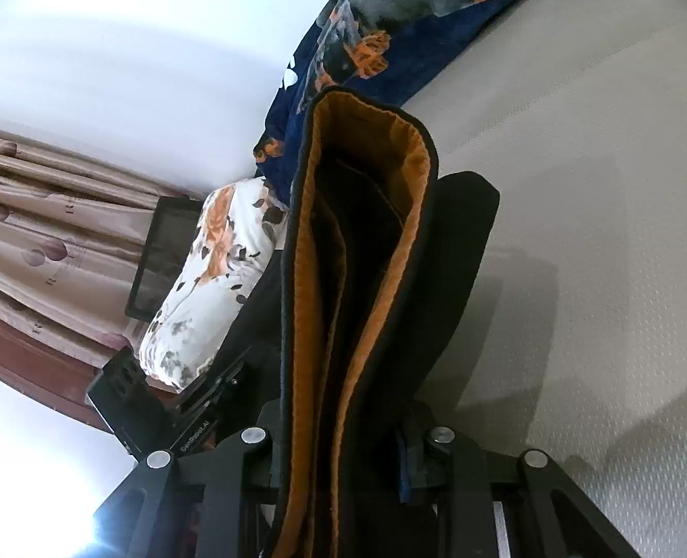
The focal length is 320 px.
Distance from camera to the spot at (x=120, y=271) minus distance to the spot at (x=481, y=163): what is it? [cm] Just the number.
Answer:
77.4
dist the spot at (x=409, y=410) to the spot at (x=498, y=356)? [cm] Just the number.
Answer:
8.4
How much extra depth does the spot at (x=409, y=410) have over the spot at (x=507, y=496)? [cm] Just the number.
Answer:
2.8
Depth of the spot at (x=206, y=342) from the viewer? [cm] Just the number.
Answer:
61.6
Does the gap between the lens and the spot at (x=498, y=356) exceed 9 centimeters? (yes/no)
Answer:
Yes
